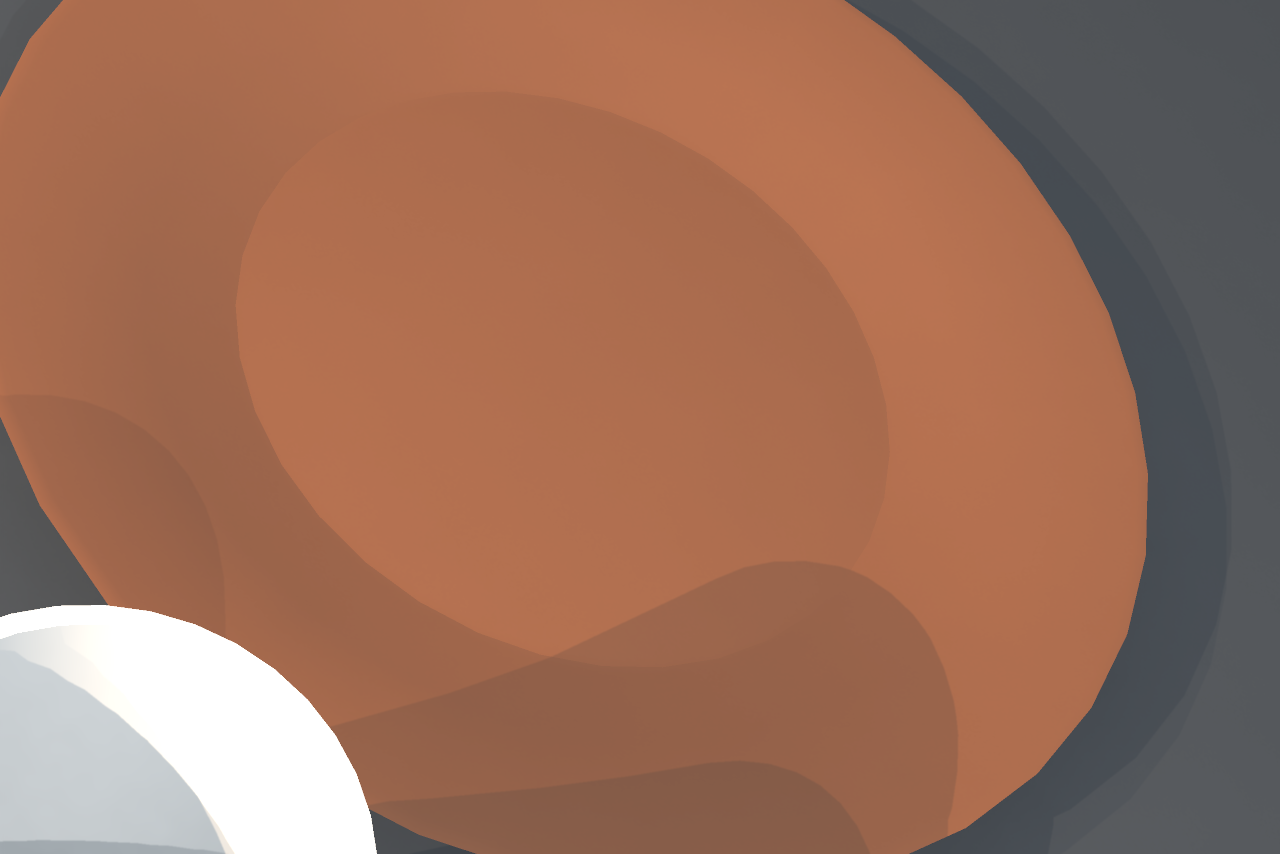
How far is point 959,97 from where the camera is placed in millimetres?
546

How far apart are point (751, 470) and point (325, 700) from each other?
0.124 m

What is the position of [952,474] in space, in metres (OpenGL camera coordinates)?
(0.071, -0.011, -0.496)

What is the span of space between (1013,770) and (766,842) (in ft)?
0.192

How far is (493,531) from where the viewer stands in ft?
1.468

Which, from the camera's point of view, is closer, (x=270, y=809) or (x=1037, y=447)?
(x=270, y=809)

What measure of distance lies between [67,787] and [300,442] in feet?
0.417

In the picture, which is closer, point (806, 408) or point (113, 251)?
point (113, 251)

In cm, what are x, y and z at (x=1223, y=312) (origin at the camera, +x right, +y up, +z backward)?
(15.4, 3.0, -57.4)

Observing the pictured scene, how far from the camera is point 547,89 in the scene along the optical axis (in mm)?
522

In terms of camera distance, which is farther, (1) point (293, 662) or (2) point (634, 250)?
(2) point (634, 250)

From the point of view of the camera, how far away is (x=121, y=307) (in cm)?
43.4

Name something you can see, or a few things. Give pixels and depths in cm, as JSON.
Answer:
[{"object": "plate", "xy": [578, 404], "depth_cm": 47.4}]

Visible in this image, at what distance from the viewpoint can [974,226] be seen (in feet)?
1.744

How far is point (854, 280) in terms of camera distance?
0.523m

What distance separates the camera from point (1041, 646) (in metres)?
0.464

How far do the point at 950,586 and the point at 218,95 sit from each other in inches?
7.58

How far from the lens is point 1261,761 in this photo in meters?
0.494
